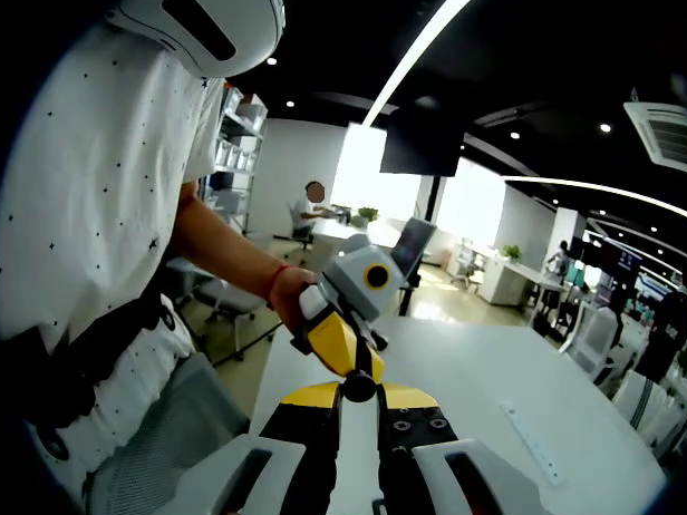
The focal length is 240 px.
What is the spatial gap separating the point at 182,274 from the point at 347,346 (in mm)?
1741

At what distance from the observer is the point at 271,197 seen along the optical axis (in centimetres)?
412.2

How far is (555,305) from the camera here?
9.616 ft

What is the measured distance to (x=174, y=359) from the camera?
228 millimetres

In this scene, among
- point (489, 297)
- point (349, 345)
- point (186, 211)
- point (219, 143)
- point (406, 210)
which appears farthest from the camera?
point (406, 210)

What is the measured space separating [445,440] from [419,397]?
2.9 centimetres

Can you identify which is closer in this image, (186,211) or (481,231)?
(186,211)

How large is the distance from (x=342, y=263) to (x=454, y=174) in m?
0.587

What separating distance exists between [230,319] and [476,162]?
17.457ft

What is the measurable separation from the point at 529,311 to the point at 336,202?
428.3 centimetres

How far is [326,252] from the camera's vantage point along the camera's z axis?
7.599 ft

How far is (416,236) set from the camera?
940 mm

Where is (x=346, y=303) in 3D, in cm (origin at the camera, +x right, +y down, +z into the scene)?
(0.3, 4.8, 24.2)

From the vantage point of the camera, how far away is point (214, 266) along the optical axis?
1.015ft

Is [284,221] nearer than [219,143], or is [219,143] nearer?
[219,143]

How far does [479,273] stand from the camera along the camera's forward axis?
13.347 ft

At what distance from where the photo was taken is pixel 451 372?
21.42 inches

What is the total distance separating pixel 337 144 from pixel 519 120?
3.223 meters

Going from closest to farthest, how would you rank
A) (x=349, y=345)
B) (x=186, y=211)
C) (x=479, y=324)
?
(x=349, y=345), (x=186, y=211), (x=479, y=324)

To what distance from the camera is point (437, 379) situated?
51.3 centimetres

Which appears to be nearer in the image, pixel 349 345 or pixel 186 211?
pixel 349 345

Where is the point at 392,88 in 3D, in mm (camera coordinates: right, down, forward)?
(542, -2024, 2251)

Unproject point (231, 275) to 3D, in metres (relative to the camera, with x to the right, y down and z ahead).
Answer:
(-0.161, 0.025, 0.313)
